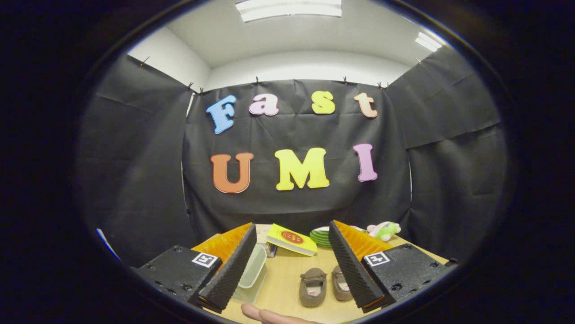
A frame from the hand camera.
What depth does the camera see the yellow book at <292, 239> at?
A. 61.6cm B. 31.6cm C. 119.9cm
A
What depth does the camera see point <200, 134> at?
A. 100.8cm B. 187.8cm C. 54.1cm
A
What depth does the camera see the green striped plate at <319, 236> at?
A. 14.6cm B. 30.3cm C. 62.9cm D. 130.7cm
C
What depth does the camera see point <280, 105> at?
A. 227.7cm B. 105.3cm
B
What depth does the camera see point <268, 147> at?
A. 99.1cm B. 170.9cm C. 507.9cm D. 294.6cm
A
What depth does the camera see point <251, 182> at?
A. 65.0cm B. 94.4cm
B
